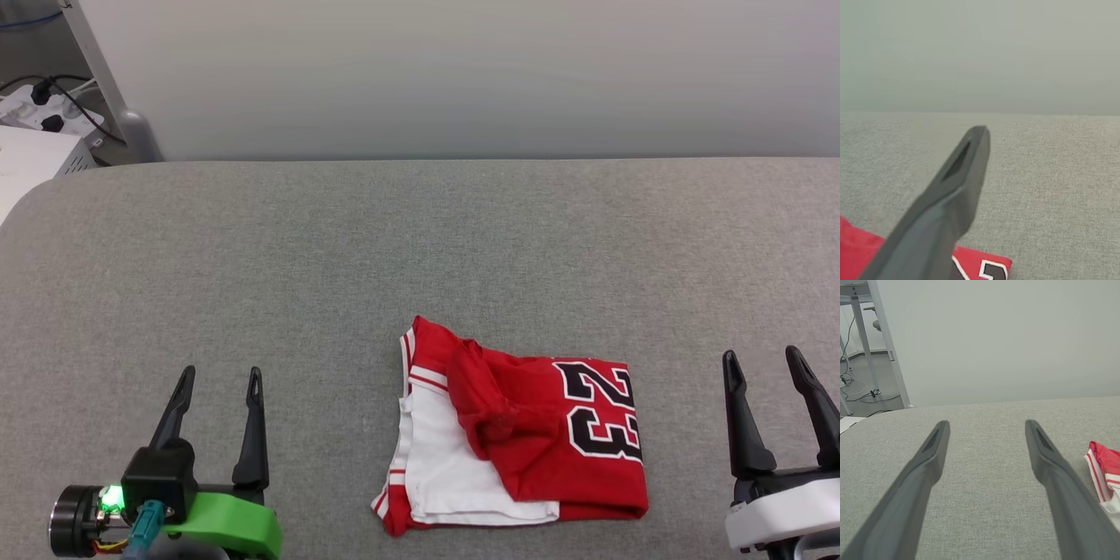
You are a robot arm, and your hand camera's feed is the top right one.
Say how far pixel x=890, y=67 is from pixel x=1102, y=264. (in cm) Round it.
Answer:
Just about 67 centimeters.
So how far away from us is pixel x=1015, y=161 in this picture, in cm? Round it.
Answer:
I'd estimate 37 centimeters.
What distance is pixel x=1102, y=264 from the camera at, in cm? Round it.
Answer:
25 centimeters, roughly.
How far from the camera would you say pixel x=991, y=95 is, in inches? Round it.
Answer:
The camera is 29 inches from pixel x=991, y=95.
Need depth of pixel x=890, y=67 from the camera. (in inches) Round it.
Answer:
31 inches or so.
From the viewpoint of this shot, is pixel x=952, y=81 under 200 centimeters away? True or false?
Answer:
true
